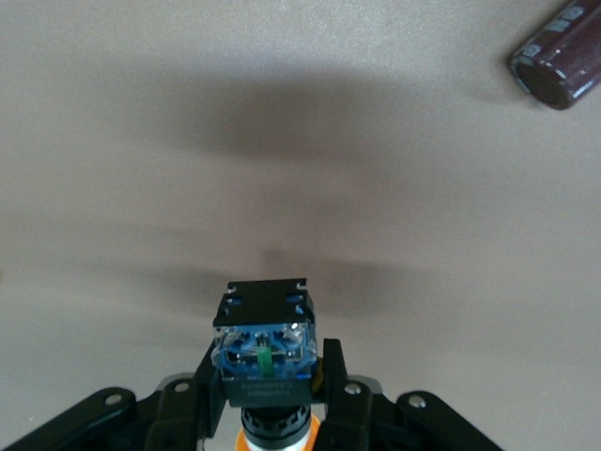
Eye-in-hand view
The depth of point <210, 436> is 13 cm.
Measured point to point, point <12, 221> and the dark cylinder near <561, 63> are 25 cm apart.
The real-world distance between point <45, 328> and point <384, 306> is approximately 20 cm.
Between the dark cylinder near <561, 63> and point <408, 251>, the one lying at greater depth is point <408, 251>.
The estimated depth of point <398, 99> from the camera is 16 cm.
